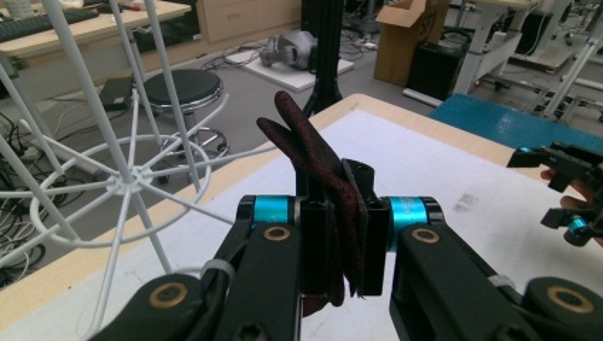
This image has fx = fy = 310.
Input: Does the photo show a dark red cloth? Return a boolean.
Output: True
